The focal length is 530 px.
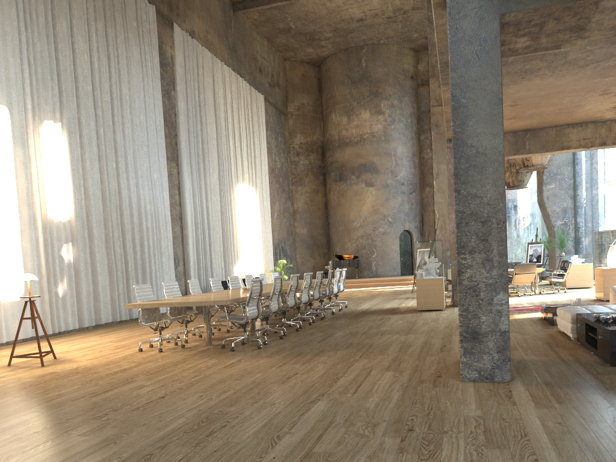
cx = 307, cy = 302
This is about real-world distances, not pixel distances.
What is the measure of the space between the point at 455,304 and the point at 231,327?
5.34 m

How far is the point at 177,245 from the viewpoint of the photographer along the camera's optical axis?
15993 mm

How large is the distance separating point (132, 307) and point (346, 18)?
19.8 metres

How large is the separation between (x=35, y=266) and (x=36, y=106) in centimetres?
318

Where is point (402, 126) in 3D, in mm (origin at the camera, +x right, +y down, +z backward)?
(4627, -8673, -25984)

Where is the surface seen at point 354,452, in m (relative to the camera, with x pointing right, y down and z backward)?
(0.29, 0.93, -3.29)

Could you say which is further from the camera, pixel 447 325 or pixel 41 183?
pixel 41 183

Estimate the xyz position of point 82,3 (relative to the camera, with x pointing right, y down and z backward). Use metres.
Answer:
(-5.13, -6.78, -12.00)

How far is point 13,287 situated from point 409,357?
762cm

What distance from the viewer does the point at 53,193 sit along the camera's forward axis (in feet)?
35.9

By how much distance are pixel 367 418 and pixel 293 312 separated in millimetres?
9383

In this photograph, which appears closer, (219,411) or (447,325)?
(219,411)

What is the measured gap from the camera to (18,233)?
32.8ft

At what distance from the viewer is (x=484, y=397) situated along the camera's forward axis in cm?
436

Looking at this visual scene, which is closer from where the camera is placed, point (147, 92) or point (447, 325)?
point (447, 325)

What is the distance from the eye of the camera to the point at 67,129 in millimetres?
11340

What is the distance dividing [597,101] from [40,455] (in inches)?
413

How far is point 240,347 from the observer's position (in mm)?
7946

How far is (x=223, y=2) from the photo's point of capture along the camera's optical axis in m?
19.9

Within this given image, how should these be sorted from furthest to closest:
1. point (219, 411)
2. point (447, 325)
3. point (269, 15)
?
point (269, 15)
point (447, 325)
point (219, 411)

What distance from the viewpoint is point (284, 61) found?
1058 inches

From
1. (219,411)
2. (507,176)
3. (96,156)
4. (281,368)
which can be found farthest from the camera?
(507,176)

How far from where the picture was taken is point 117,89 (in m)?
13.1
